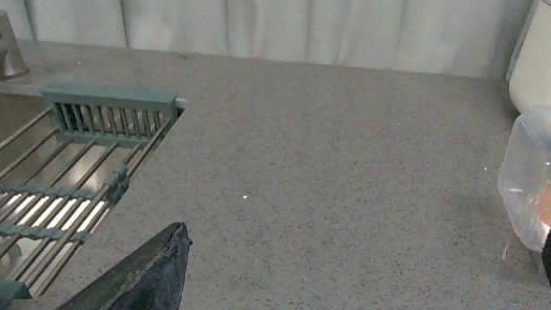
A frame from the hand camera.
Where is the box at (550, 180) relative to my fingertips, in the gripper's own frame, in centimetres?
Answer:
It's 16.9 centimetres to the right, 11.5 centimetres down and 20.3 centimetres forward in the gripper's frame.
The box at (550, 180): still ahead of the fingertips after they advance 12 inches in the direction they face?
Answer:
no
